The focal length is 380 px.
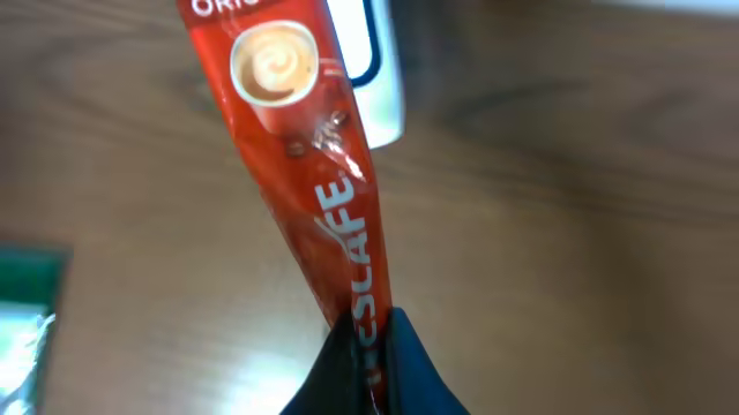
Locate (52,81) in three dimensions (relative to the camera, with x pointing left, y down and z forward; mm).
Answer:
(235, -94, 278)

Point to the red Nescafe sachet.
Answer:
(329, 197)

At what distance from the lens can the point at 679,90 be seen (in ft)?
0.90

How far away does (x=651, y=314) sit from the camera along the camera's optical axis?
263 millimetres

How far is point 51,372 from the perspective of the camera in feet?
0.87

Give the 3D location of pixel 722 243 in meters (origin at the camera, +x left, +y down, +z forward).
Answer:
(-0.255, 0.027, 0.266)

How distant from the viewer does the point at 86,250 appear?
0.27m

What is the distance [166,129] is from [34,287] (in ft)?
0.47

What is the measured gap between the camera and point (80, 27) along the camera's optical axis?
28.1cm

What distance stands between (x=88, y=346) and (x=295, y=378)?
0.493 feet

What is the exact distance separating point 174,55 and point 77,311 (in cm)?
20.0

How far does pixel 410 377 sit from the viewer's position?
6.2 cm

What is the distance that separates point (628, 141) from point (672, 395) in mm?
182

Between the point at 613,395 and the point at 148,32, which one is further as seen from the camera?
the point at 148,32

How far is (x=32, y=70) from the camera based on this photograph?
0.916ft

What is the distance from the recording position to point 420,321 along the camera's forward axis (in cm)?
26.4
